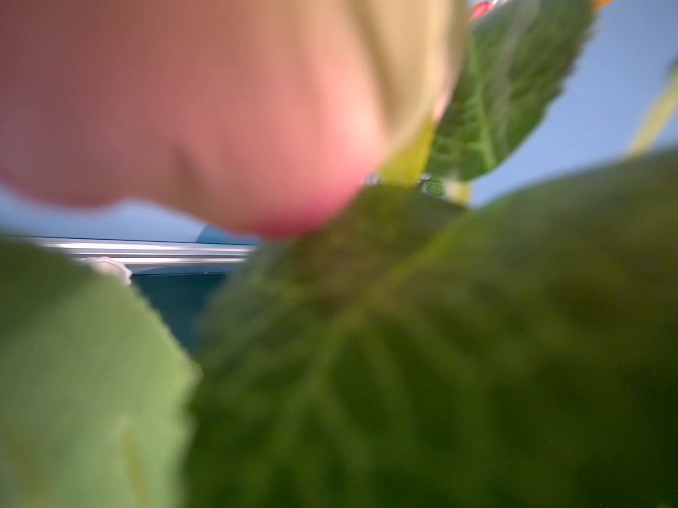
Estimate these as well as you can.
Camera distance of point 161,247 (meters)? around 0.458 m
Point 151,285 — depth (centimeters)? around 48.1 cm
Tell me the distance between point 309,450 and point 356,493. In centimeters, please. around 0.9 cm
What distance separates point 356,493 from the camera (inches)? around 1.6 in
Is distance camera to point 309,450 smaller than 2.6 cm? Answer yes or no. no
